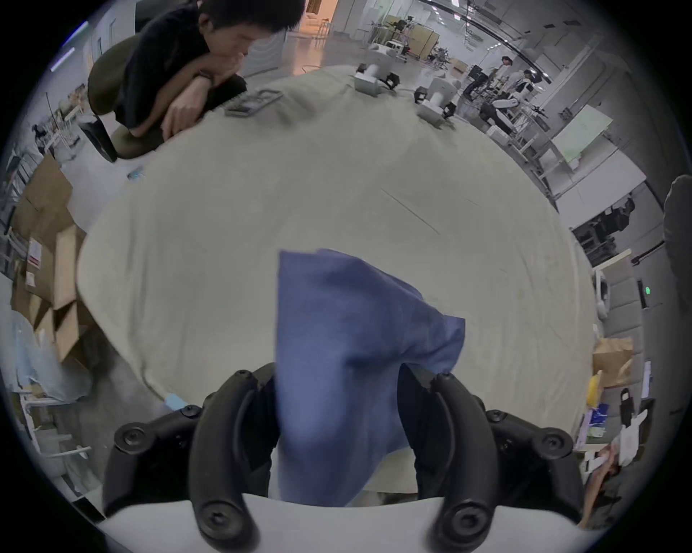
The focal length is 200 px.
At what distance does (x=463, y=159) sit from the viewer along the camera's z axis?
448 millimetres

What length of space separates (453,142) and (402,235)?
0.465 m

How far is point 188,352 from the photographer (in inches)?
6.35

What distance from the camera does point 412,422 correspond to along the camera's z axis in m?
0.088

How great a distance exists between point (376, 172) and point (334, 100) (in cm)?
30.1

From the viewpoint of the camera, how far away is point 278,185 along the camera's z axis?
0.261 meters

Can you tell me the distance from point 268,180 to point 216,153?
0.400 ft

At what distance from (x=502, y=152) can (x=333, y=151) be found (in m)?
0.856

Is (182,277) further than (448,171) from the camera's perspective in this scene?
No

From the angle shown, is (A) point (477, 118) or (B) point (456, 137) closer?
(B) point (456, 137)

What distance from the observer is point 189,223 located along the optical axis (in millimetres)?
205

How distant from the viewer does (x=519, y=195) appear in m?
0.498

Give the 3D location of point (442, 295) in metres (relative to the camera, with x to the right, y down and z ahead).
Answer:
(0.139, 0.026, 0.275)

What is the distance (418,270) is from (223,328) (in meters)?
0.255

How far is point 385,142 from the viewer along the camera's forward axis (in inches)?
14.59

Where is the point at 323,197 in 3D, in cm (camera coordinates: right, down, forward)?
(-3.2, -11.4, 27.6)

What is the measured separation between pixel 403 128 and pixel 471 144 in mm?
318

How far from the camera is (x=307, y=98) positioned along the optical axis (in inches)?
15.01

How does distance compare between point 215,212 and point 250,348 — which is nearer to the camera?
point 250,348

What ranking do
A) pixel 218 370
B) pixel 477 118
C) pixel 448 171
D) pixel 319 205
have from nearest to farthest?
pixel 218 370
pixel 319 205
pixel 448 171
pixel 477 118

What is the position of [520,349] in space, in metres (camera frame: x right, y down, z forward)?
(0.338, 0.139, 0.284)

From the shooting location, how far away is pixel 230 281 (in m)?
0.197

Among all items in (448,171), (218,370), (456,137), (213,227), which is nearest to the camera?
(218,370)
